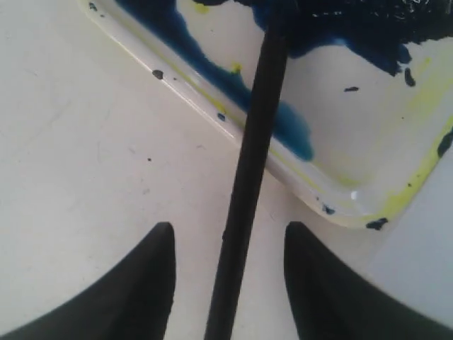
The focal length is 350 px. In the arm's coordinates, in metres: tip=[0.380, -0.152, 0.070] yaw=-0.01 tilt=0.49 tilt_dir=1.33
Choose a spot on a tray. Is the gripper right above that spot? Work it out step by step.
Tray: at (364, 124)
Where the gripper would land: (216, 231)
Error right in the image ~ 0.074 m
Error up in the image ~ 0.054 m
Image right, in the arm's axes = (cos(yaw), sin(yaw)) = (cos(-0.01), sin(-0.01)) = (1.000, -0.010)
Image up, in the arm's axes = (-sin(yaw), cos(yaw)) = (0.010, 1.000)
Move = error right * image right + error up * image up = 0.074 * (1.000, -0.010) + 0.054 * (0.010, 1.000) = (0.075, 0.053) m
Goal = tip + move = (0.380, -0.152) + (0.075, 0.053) = (0.455, -0.099) m
Length of the move = sqrt(0.075**2 + 0.053**2) = 0.092 m
Lined up (within 0.02 m)? 0.092 >= 0.02, so no
